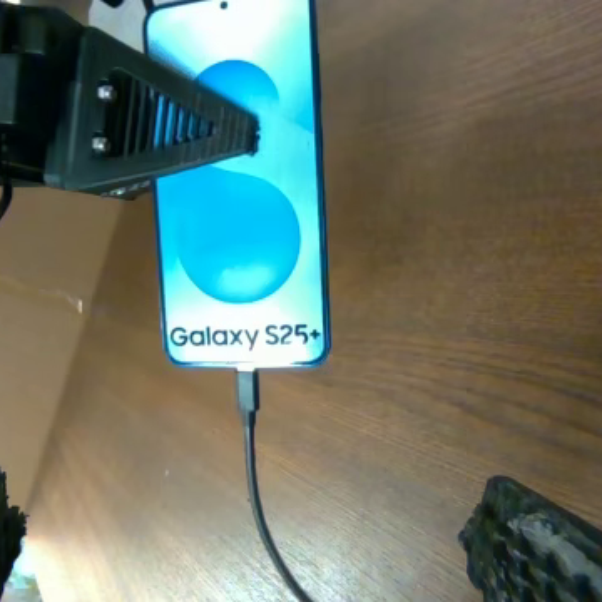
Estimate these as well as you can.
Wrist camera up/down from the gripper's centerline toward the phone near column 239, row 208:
Up
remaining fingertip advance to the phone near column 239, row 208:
155 mm
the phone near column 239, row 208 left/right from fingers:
4 mm to the left
